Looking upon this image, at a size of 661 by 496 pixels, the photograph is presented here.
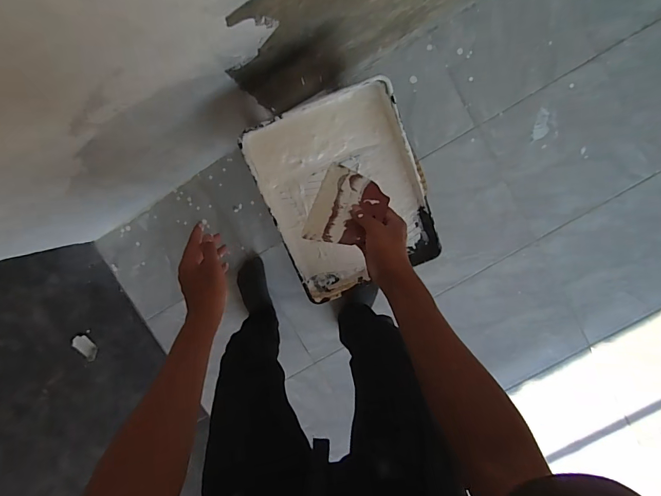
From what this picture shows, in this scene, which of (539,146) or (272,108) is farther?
(539,146)

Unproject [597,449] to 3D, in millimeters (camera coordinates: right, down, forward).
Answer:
(993, 749, 1495)

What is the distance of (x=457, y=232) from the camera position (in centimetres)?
121.6

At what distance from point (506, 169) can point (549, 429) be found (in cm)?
87.6

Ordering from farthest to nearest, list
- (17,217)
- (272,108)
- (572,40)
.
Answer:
(572,40) > (272,108) > (17,217)

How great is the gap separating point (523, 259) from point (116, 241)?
49.00 inches

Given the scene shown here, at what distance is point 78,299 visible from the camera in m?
1.282

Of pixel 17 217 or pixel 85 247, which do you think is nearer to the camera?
pixel 17 217

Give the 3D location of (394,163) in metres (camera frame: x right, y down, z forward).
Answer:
(0.119, -0.158, 0.733)

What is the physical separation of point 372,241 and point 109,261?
1.010m

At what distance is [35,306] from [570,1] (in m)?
1.869

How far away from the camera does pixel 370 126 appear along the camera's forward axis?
721 mm

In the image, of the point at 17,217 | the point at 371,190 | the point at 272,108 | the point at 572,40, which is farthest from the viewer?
the point at 572,40

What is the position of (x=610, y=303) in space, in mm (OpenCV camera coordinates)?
(855, 168, 1219)

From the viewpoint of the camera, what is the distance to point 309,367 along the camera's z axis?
127.9 cm

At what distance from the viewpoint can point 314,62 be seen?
32.59 inches

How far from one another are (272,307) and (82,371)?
71.6 cm

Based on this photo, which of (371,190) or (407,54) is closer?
(371,190)

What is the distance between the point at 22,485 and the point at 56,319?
63.3cm

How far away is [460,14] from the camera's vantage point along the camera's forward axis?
108.2 centimetres

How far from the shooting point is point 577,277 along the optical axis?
1.199 m

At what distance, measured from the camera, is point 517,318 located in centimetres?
122.5

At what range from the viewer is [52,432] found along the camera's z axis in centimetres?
134.9
